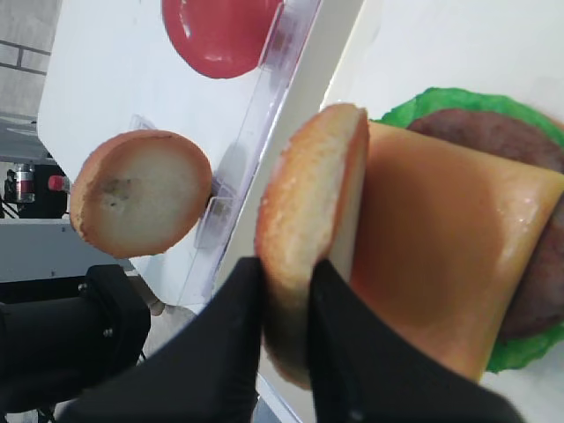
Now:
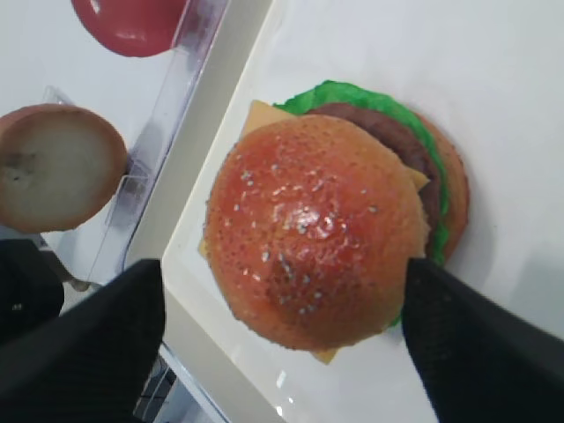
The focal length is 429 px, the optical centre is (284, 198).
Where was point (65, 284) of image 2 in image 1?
[154, 306]
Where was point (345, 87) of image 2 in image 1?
[451, 93]
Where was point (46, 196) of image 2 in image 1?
[139, 220]
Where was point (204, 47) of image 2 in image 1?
[289, 63]
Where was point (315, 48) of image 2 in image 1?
[409, 54]
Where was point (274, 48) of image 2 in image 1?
[363, 57]
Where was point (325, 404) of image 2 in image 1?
out of view
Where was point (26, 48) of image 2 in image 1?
[116, 81]
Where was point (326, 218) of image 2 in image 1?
moved
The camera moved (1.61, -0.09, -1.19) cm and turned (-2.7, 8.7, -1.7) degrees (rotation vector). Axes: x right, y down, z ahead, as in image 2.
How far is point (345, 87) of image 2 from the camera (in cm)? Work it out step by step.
In image 1: (451, 93)
Lens distortion: small
With the camera's turn undone = (451, 93) rotated by (2.7, -8.7, 1.7) degrees = (384, 81)
Shift in x = 384 - 345 = 39 px
Pixels from centre = 384 - 284 = 100 px
Depth = (focal length * move right - pixels from centre * move ahead) / shift = (429 * 1.61 - 100 * (-1.19)) / 39 = (690.69 - (-119)) / 39 = 809.69 / 39 = 20.8 cm
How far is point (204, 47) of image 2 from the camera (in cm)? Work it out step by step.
In image 1: (289, 63)
Lens distortion: small
With the camera's turn undone = (289, 63) rotated by (2.7, -8.7, 1.7) degrees = (227, 38)
Shift in x = 227 - 204 = 23 px
Pixels from centre = 227 - 284 = -57 px
Depth = (focal length * move right - pixels from centre * move ahead) / shift = (429 * 1.61 - (-57) * (-1.19)) / 23 = (690.69 - 67.83) / 23 = 622.86 / 23 = 27.1 cm
